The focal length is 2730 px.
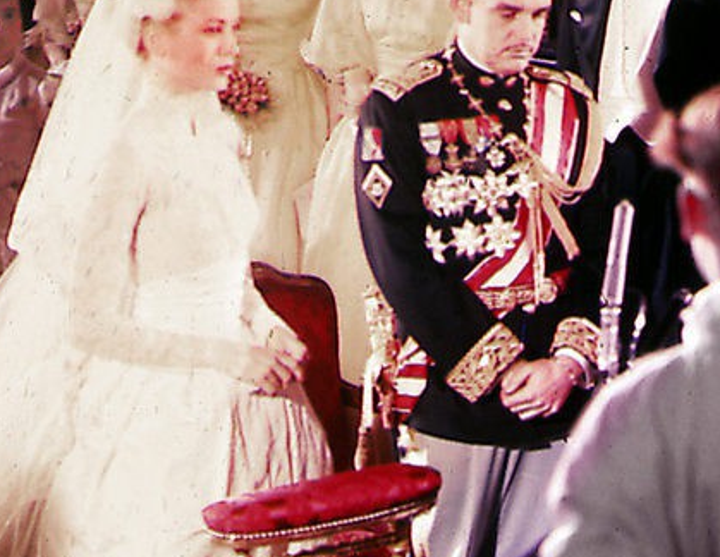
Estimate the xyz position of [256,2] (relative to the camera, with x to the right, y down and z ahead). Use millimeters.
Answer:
(-212, -567, 5633)

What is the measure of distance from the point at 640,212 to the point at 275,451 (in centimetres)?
67

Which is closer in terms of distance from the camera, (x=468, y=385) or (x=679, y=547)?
(x=679, y=547)

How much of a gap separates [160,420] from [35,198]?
1.25 feet

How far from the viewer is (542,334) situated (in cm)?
414

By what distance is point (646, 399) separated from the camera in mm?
3054

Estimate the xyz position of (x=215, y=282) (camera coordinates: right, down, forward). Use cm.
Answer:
(-22, 1, 410)

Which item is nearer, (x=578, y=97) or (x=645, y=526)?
(x=645, y=526)

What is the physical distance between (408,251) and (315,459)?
1.20 ft

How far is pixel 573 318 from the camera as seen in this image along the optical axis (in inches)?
163

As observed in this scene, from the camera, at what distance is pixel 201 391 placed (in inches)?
161

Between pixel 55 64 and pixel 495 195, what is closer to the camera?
pixel 495 195

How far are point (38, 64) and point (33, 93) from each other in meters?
0.12

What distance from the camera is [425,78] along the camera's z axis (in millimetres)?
4089

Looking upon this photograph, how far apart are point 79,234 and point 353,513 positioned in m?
0.58

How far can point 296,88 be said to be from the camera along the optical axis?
19.1 feet

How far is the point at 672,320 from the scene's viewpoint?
415 centimetres

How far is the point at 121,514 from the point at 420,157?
2.30ft

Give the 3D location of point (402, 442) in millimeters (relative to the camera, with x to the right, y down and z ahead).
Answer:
(68, 258, 4292)

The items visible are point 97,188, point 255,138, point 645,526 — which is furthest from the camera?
point 255,138

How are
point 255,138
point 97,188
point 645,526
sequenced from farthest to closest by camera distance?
1. point 255,138
2. point 97,188
3. point 645,526

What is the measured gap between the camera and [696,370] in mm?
3072

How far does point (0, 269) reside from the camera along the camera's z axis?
18.9ft
